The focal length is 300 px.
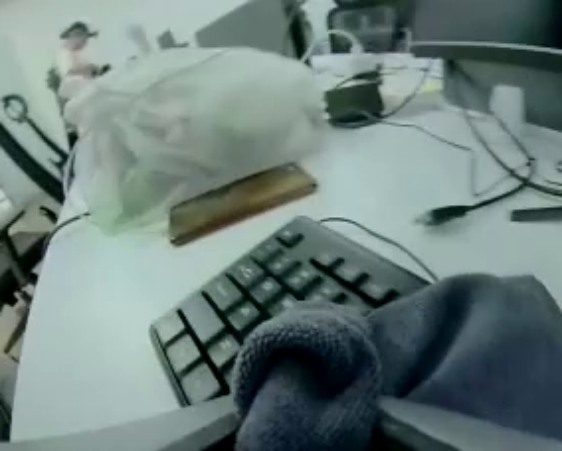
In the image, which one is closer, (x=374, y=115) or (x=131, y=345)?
(x=131, y=345)

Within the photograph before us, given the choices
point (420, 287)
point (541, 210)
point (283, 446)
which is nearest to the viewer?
point (283, 446)

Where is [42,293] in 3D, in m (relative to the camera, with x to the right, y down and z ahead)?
(-0.248, 0.067, 0.266)

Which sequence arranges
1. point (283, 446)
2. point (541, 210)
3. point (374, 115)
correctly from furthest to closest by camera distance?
point (374, 115), point (541, 210), point (283, 446)

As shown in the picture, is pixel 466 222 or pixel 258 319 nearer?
pixel 258 319

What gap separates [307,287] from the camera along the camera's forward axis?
0.541 ft

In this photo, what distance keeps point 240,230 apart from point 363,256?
12.9cm

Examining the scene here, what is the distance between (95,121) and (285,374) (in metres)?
0.344

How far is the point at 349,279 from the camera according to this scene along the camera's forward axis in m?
0.159

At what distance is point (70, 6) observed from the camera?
264.8 cm

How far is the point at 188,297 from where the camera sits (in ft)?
0.631

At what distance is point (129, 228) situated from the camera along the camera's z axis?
325 millimetres

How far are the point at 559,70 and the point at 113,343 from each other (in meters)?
0.379

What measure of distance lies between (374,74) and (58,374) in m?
0.583

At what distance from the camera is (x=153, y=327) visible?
0.182 meters

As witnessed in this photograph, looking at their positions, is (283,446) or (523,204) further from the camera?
(523,204)

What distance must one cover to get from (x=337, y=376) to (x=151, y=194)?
0.301m

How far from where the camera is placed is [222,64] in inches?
12.48

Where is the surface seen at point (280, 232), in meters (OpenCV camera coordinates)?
(-0.001, 0.005, 0.217)

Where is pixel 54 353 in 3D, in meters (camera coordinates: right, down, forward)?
(-0.179, 0.096, 0.196)

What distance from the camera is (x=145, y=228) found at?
319 millimetres

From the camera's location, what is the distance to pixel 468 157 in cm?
27.8

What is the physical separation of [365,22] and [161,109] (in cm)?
164.0
